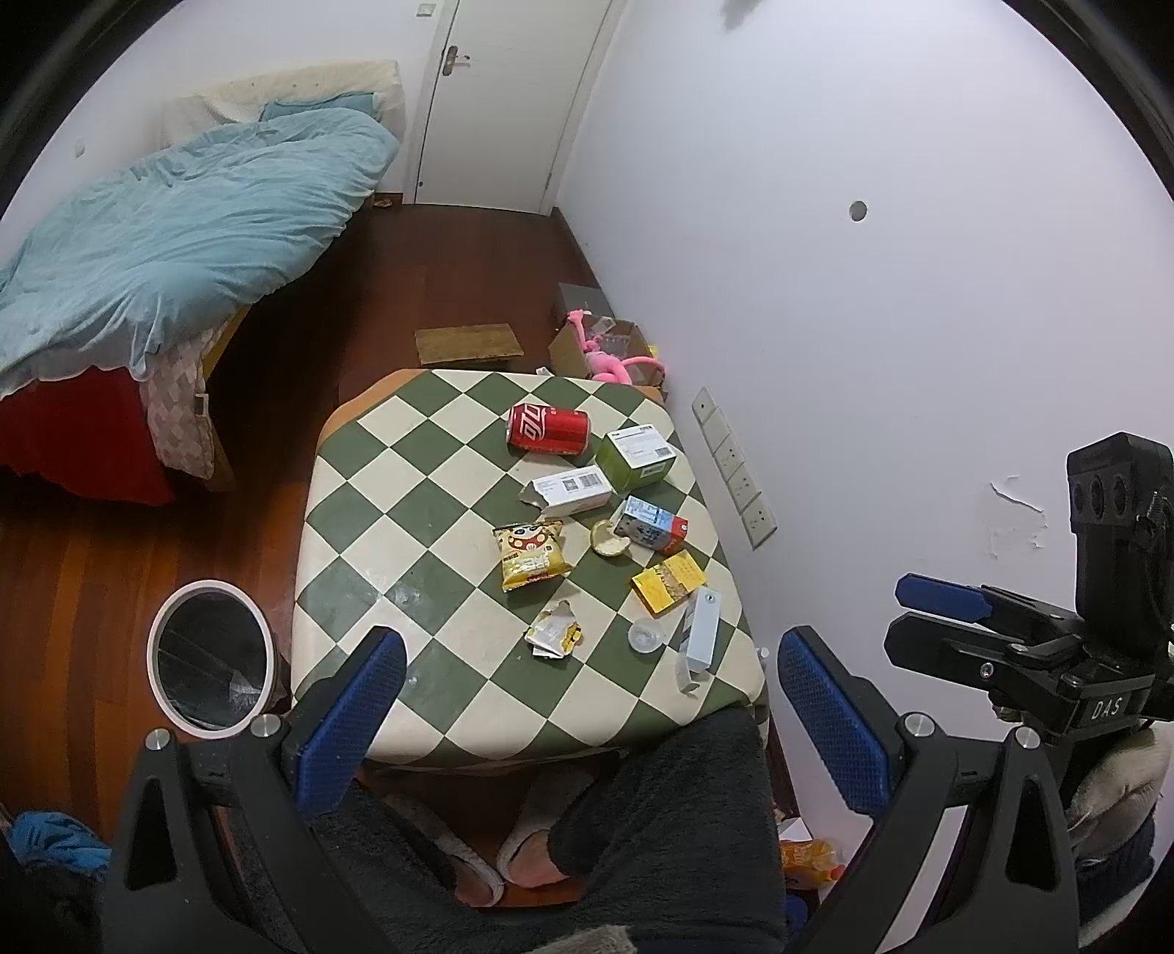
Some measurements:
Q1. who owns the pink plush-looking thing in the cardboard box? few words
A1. Can't tell from the photo.

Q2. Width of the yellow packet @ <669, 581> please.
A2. 6.2 centimetres.

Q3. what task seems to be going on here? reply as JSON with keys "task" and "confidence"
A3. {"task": "picking up or sorting small items and trash on a table with hand-held grippers", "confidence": "medium"}

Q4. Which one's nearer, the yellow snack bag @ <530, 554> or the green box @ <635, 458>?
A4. The yellow snack bag.

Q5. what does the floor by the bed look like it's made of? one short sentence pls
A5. It looks like reddish-brown wood planks.

